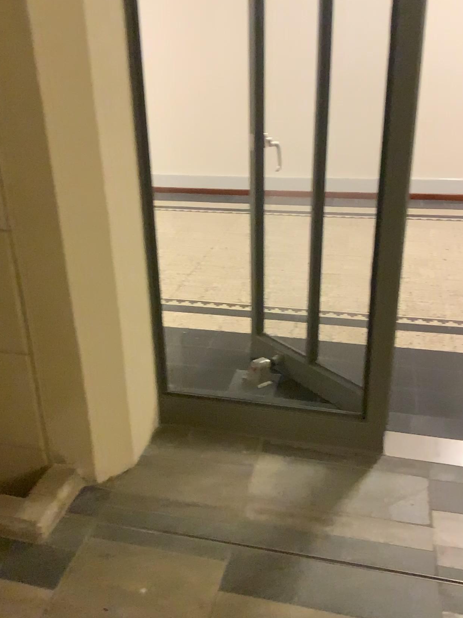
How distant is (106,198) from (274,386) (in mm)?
1204

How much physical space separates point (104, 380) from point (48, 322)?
273 millimetres

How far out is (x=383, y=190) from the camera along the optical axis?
1884mm

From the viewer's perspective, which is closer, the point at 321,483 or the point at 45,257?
the point at 45,257

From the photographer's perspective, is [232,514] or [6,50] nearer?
[6,50]

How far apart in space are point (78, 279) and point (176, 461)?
81 cm

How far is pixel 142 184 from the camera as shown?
2.01 m

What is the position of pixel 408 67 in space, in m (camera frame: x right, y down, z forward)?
(0.52, -0.71, 1.72)

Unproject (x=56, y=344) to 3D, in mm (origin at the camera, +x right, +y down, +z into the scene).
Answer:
(-575, 115, 1944)

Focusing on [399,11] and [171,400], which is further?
[171,400]

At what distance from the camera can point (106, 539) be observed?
1888mm

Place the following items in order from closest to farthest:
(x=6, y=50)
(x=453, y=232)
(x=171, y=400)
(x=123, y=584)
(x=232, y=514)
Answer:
(x=6, y=50), (x=123, y=584), (x=232, y=514), (x=171, y=400), (x=453, y=232)

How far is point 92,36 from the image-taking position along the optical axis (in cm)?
163

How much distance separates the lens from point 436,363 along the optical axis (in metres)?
2.84

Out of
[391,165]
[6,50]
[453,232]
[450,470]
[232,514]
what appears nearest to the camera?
[6,50]

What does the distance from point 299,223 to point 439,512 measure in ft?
5.70

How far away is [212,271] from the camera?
4.16 m

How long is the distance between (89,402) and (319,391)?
0.88 m

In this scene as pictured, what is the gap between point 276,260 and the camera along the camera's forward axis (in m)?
3.29

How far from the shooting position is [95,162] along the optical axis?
1.76 meters

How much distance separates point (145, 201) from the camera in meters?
2.05

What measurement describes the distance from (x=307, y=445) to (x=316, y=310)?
56cm

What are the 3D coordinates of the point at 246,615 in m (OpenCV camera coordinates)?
(0.04, 0.83, 1.63)
